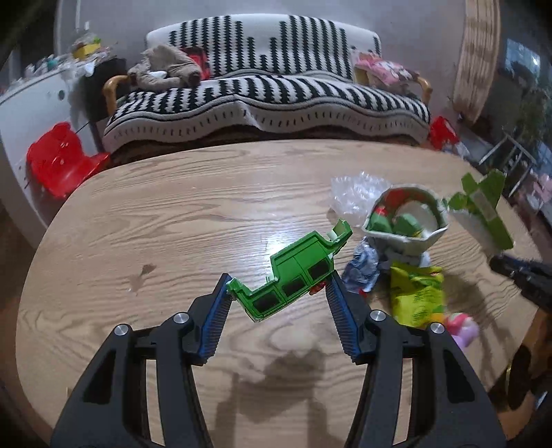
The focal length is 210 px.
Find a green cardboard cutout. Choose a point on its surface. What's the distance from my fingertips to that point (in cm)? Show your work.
Where the fingertips would meet: at (276, 278), depth ≈ 13.1 cm
Green cardboard cutout: at (293, 276), depth ≈ 9.7 cm
Ahead = object depth − fingertip depth = 9.7 − 13.1 = -3.4 cm
Right of the fingertips ≈ 0.8 cm
Down from the fingertips ≈ -1.0 cm
Straight-line distance = √(ahead² + right² + down²) = √((-3.4)² + 0.8² + (-1.0)²) = 3.6 cm
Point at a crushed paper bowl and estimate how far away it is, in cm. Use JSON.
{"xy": [407, 221], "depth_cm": 17.6}
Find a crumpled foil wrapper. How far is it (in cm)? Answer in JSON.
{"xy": [362, 269], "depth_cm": 18.2}
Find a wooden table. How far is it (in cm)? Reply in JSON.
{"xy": [173, 224], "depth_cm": 25.8}
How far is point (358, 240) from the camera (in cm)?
24.9
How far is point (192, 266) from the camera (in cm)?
21.7
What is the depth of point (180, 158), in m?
0.376
